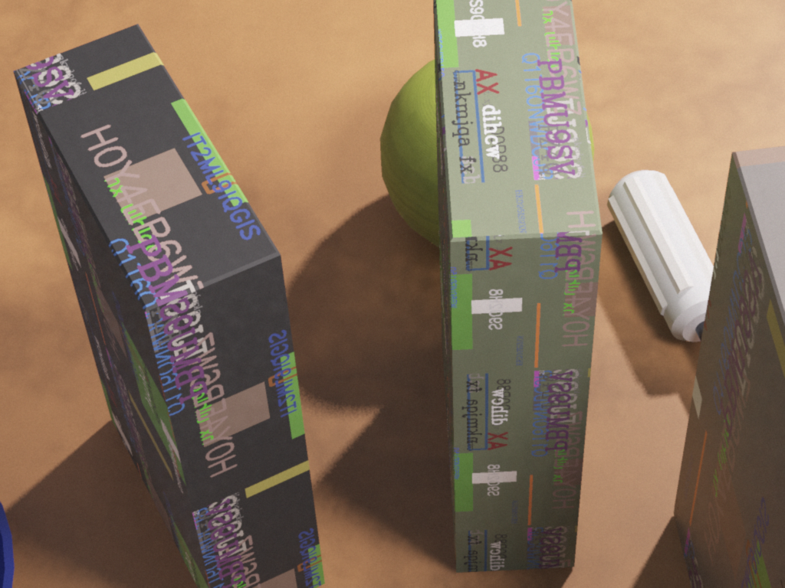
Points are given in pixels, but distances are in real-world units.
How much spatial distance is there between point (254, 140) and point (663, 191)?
16.4cm

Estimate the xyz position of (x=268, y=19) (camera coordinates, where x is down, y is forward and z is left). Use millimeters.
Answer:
(-114, 793, 51)

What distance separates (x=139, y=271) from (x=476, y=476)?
146 millimetres

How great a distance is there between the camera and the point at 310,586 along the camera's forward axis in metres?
0.630

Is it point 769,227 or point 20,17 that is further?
point 20,17

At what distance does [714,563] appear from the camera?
585 millimetres

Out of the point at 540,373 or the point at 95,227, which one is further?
the point at 540,373

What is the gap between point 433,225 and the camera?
679 millimetres

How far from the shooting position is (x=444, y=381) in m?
0.681

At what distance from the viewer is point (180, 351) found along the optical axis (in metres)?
0.501

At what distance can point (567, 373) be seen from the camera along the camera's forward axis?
542 millimetres

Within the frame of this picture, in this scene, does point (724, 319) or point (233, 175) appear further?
point (233, 175)

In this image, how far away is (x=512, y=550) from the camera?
0.624 meters

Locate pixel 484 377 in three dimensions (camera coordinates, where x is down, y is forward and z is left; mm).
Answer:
(24, 542, -26)

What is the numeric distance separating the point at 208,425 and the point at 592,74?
29.7 cm

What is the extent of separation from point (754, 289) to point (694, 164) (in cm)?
25.4

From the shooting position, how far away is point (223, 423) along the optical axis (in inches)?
21.09

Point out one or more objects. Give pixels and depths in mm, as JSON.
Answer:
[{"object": "screwdriver", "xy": [664, 249], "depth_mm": 682}]
